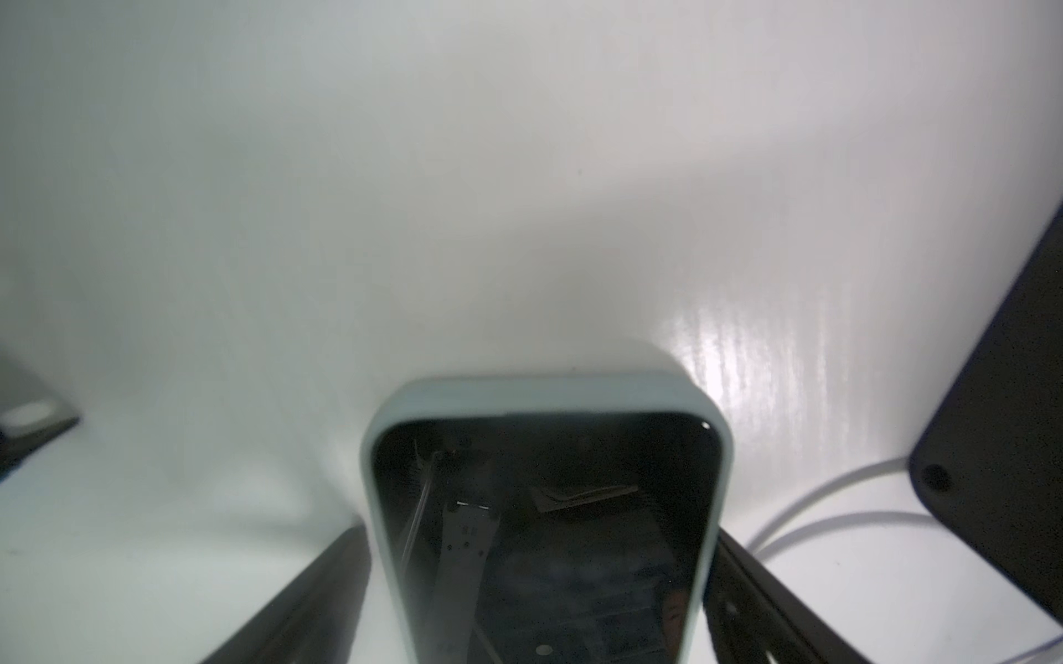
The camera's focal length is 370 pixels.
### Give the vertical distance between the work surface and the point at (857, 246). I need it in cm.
About 0.0 cm

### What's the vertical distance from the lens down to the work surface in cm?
About 6.7 cm

